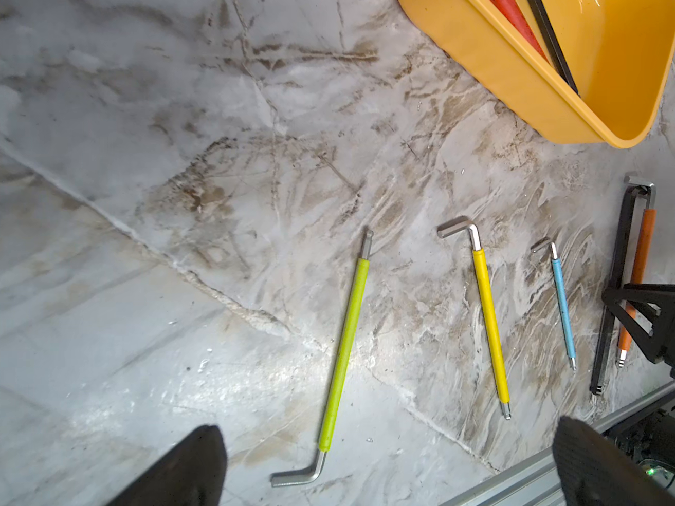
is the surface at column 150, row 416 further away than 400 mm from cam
no
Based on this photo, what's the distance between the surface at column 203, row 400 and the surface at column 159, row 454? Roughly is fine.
3 cm
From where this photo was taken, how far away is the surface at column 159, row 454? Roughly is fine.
21 cm
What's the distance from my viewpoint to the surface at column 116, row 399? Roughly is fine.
20 cm
